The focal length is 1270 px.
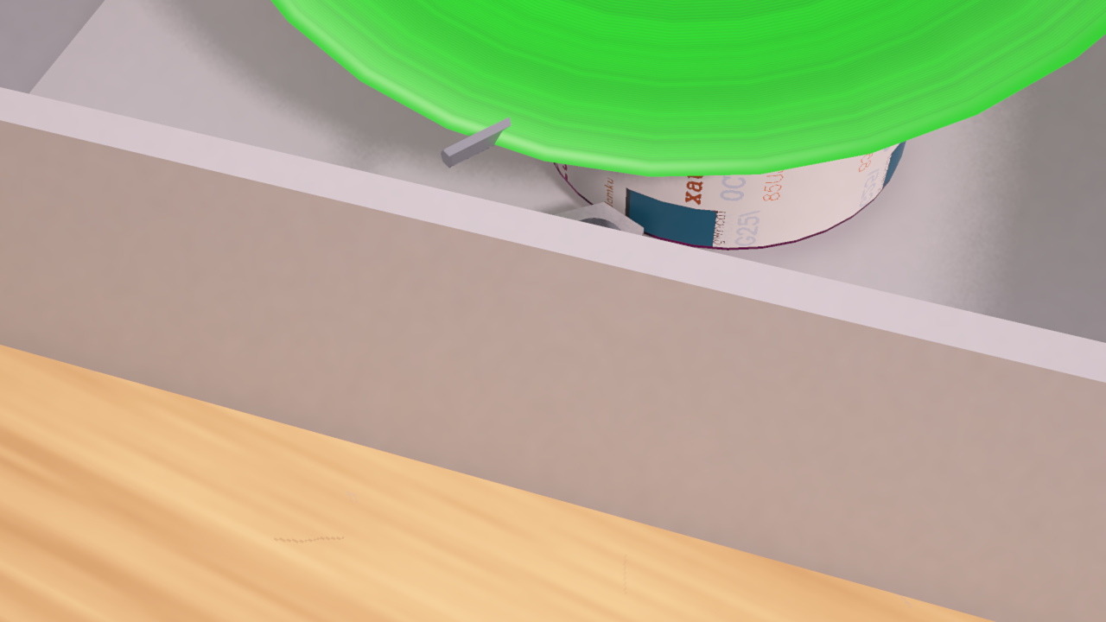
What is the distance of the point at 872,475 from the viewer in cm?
20.4

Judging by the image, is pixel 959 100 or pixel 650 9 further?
pixel 650 9

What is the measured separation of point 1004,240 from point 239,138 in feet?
0.58

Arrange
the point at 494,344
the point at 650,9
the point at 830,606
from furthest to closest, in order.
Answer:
1. the point at 650,9
2. the point at 830,606
3. the point at 494,344

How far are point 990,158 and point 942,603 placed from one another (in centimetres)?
11.2

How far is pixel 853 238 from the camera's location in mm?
279

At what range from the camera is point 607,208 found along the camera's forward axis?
10.70 inches

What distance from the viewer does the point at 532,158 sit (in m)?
0.29

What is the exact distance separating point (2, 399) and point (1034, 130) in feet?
0.78

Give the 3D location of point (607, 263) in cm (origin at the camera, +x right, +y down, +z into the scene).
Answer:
(0.8, -0.7, 18.3)

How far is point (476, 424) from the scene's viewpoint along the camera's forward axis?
232 millimetres

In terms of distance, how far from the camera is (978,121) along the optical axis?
300mm

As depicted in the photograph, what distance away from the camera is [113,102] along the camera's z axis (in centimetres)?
30.9

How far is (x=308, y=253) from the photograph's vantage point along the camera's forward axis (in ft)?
0.67

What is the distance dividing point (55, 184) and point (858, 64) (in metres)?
0.15

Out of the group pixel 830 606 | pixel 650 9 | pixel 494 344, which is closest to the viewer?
pixel 494 344

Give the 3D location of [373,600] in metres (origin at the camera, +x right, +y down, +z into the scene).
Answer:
(-0.033, 0.053, 0.233)

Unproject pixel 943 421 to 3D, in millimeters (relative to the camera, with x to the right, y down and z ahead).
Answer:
(57, 16, 187)

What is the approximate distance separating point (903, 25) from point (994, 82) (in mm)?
24

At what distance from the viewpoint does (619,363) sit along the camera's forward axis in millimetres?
202

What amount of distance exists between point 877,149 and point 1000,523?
0.07 meters

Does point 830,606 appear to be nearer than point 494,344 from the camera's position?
No

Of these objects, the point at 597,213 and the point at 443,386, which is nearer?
the point at 443,386
